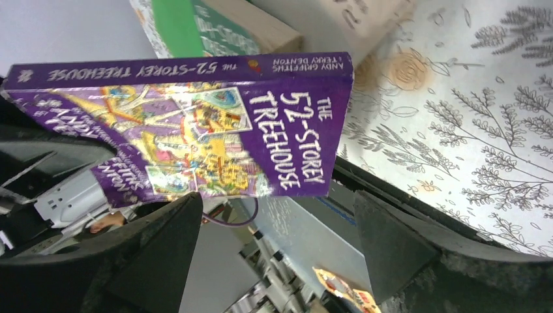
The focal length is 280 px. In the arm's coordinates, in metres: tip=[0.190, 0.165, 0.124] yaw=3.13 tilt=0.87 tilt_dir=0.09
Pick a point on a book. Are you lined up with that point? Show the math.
Book: at (220, 125)
Spot straight below the gripper: (408, 95)
Error right in the picture ≈ -0.062 m
Error up in the picture ≈ -0.001 m
Picture right, in the arm's axes = (cos(yaw), sin(yaw)) = (cos(3.13), sin(3.13)) = (-1.000, 0.012)
Picture up, in the arm's axes = (-sin(yaw), cos(yaw)) = (-0.012, -1.000)
Move = error right × picture right + error up × picture up = -0.062 × (-1.000, 0.012) + (-0.001) × (-0.012, -1.000) = (0.062, 0.000) m
Target = tip + move = (0.190, 0.165) + (0.062, 0.000) = (0.252, 0.165) m
Distance to move = √(0.062² + 0.000²) = 0.062 m
Lined up (within 0.02 m)? 0.062 ≥ 0.02, so no
